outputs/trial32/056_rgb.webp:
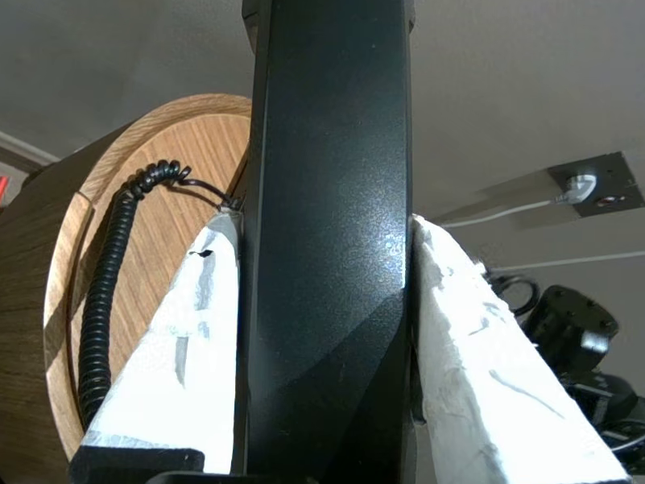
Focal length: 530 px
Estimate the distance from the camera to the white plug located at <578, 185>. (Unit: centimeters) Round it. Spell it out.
seventy-four centimetres

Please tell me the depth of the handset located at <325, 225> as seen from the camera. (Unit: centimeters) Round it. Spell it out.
ten centimetres

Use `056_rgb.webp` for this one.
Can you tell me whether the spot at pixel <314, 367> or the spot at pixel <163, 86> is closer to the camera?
the spot at pixel <314, 367>

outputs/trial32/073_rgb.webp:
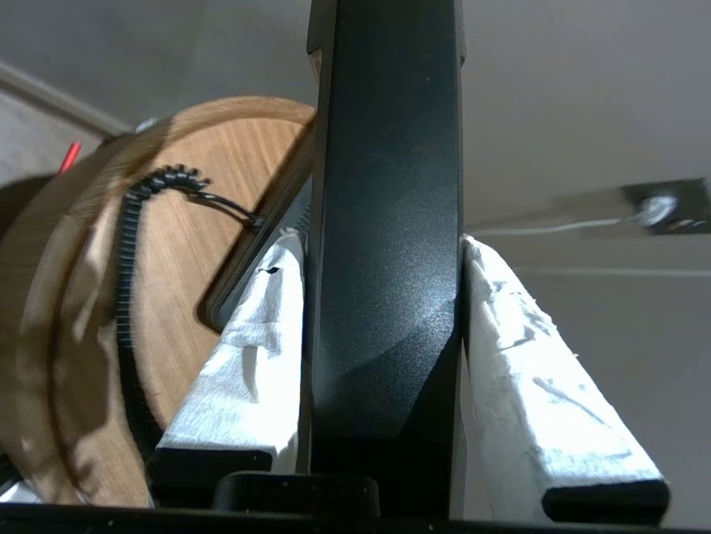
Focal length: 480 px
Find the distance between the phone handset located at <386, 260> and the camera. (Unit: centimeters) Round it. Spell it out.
ten centimetres

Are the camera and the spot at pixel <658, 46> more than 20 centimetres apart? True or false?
true

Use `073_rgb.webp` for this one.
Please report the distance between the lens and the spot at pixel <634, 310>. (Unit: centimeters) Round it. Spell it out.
ninety-two centimetres

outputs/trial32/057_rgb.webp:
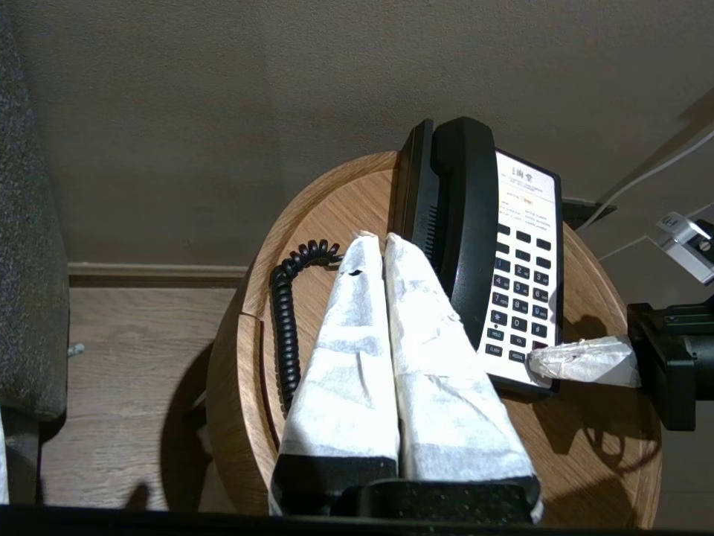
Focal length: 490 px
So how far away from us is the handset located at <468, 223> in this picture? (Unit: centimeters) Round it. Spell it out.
thirty-six centimetres

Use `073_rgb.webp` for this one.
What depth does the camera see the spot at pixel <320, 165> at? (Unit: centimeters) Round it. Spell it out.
ten centimetres

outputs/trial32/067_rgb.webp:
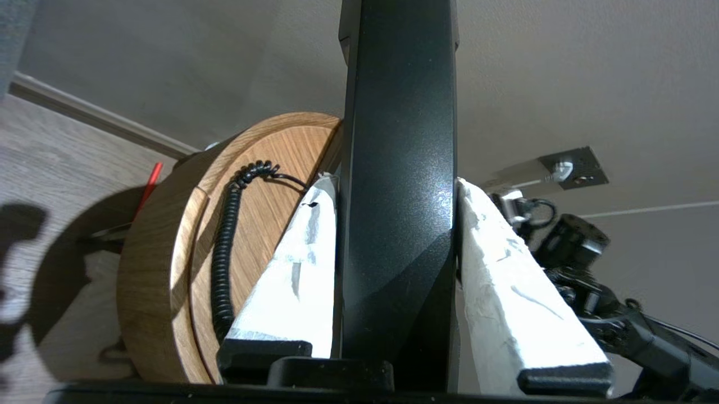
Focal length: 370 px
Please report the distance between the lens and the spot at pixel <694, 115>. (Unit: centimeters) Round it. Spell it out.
fifty-four centimetres

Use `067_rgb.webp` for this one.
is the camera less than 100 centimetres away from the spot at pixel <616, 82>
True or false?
true

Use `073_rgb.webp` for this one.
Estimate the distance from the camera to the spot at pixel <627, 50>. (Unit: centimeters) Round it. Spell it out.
forty centimetres

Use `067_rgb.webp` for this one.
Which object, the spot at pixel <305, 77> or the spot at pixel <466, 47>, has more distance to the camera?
the spot at pixel <305, 77>

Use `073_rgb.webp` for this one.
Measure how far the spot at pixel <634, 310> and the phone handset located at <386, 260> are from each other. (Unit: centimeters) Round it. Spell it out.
ninety-seven centimetres

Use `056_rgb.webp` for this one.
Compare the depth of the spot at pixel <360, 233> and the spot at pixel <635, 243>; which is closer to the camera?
the spot at pixel <360, 233>

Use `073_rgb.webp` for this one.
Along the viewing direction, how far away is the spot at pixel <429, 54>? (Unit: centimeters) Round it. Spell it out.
eleven centimetres

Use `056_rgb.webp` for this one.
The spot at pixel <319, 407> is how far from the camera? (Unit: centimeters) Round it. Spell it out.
nine centimetres

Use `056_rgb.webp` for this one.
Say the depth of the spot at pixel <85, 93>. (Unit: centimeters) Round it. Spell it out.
sixty-three centimetres

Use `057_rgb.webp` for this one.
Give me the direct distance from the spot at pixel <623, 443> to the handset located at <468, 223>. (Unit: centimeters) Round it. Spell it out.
twenty-seven centimetres

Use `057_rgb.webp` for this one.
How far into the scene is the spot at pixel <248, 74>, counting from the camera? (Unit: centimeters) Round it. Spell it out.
forty-four centimetres

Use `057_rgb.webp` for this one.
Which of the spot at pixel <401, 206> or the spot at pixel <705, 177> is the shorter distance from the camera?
the spot at pixel <401, 206>

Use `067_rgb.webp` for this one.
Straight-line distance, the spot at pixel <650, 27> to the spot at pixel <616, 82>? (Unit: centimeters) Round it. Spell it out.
ten centimetres

